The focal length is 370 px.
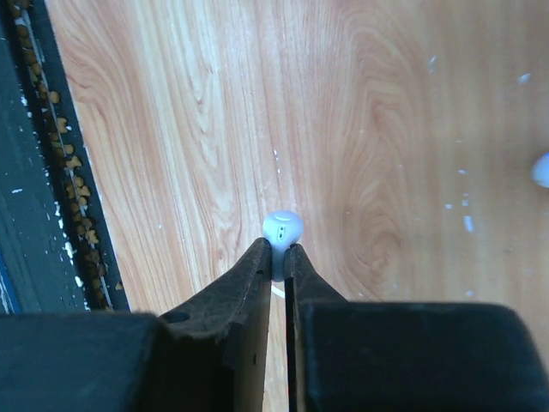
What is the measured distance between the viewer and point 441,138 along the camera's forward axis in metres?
0.17

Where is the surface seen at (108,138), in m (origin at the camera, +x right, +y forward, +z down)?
(-0.098, 0.222, -0.040)

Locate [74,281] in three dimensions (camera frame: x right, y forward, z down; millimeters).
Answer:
(-137, 259, 51)

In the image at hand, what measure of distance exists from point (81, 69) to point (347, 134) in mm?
156

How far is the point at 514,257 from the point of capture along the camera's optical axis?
177mm

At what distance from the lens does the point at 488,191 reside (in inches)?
6.78

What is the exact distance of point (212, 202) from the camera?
21.4cm

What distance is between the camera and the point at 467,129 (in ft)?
0.55

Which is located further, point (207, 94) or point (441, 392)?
point (207, 94)

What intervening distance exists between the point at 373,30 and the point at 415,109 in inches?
1.64

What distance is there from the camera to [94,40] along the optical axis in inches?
8.17

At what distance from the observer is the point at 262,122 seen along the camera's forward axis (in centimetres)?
19.4

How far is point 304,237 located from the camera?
0.20 m

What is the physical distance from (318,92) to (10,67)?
188 millimetres

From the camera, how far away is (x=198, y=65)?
0.20 metres

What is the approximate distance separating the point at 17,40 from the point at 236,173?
15.9cm

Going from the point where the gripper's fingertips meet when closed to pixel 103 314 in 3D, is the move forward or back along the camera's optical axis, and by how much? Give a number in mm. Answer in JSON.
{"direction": "back", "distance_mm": 115}

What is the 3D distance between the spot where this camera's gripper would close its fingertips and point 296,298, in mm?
64

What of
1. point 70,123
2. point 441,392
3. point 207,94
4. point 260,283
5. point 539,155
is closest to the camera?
point 441,392

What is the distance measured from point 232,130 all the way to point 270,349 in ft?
0.44

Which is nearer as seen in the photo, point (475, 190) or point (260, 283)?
point (260, 283)

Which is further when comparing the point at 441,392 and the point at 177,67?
the point at 177,67

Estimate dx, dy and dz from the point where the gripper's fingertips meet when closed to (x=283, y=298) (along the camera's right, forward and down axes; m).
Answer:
(0.004, 0.070, 0.038)

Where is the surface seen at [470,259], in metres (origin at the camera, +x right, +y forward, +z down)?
(0.100, 0.183, 0.027)

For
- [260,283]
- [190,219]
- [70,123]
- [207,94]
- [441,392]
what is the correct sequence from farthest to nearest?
1. [70,123]
2. [190,219]
3. [207,94]
4. [260,283]
5. [441,392]

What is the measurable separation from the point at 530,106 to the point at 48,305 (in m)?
0.32

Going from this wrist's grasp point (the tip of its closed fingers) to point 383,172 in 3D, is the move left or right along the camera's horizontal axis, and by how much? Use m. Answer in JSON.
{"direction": "right", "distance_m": 0.053}
